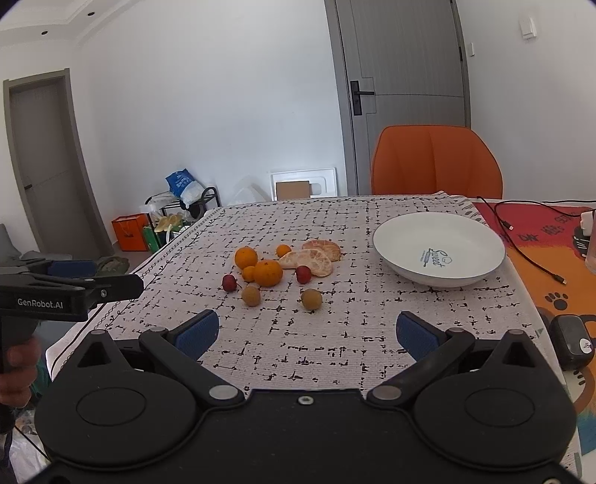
how much deeper in the frame is the spot at pixel <316, 13> than the spot at pixel <399, 174>
Answer in m. Answer: 0.502 metres
What distance is the spot at pixel <474, 290> from the camera at? Answer in m. Answer: 0.321 metres
what is the distance from camera to the spot at pixel <336, 179> minus the distance to the spot at pixel <140, 305>
Answer in m. Answer: 1.478 metres
How far does the camera sit from the spot at pixel <244, 357>? Answer in m. Answer: 0.282 metres
Please tell me the depth of the spot at pixel <366, 89> as seen from the camera. Answer in m. Answer: 1.546 metres
Distance, the spot at pixel <474, 290> to the spot at pixel <399, 174>? Answer in m. Answer: 0.599 metres
Estimate the real-world distance between the spot at pixel <244, 357> and the spot at pixel <316, 13>. Answer in m. Answer: 1.953 metres
